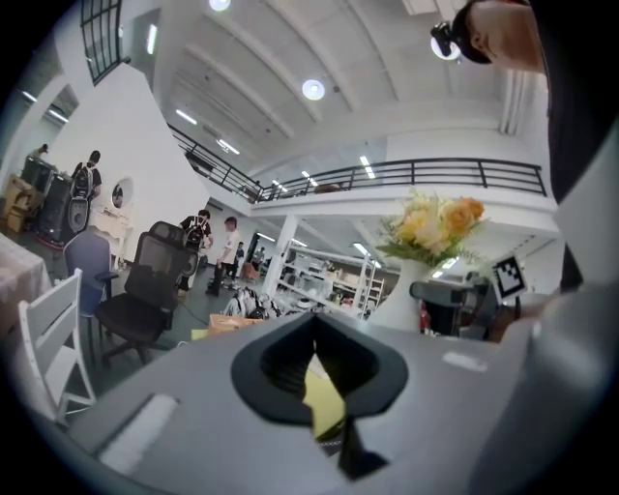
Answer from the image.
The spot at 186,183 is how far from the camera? About 2.33 meters
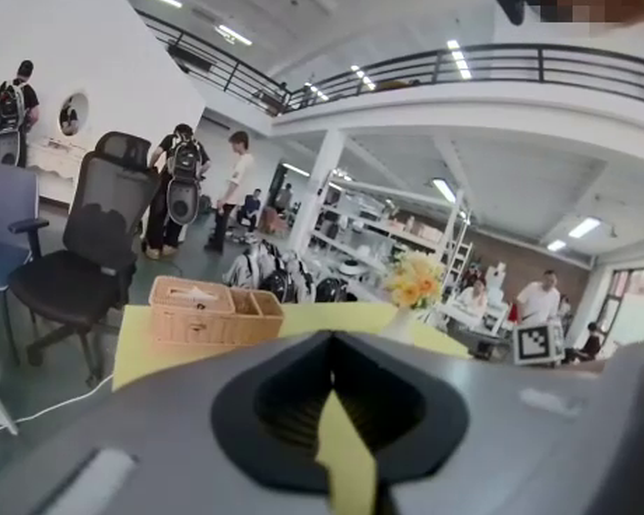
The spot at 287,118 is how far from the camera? About 3.83 meters
